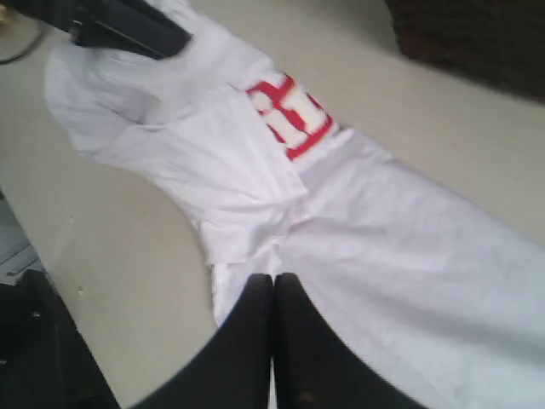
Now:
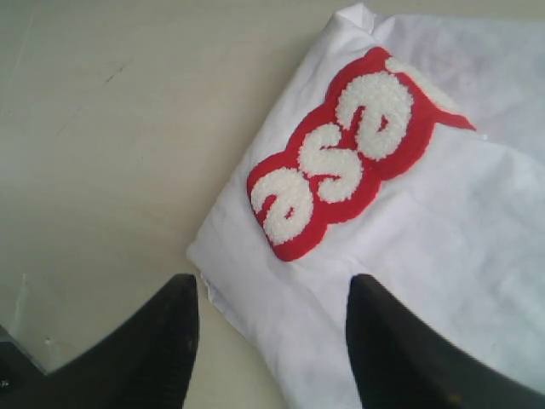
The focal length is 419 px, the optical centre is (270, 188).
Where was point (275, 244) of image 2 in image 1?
hidden
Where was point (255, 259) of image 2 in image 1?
hidden
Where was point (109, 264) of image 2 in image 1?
[159, 257]
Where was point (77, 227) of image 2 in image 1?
[138, 207]
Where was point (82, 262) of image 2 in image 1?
[133, 241]
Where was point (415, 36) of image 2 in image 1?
[497, 223]
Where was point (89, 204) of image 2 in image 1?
[156, 194]
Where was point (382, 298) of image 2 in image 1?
on the gripper
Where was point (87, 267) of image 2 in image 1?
[137, 248]
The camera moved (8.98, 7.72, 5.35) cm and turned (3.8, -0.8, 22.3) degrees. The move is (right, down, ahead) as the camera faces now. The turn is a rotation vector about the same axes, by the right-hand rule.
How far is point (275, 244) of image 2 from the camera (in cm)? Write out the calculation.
Match in image 1: hidden, so can't triangulate
Estimated depth ≈ 24.4 cm
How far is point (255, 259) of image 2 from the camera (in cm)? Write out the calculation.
Match in image 1: hidden, so can't triangulate
Estimated depth ≈ 26.0 cm
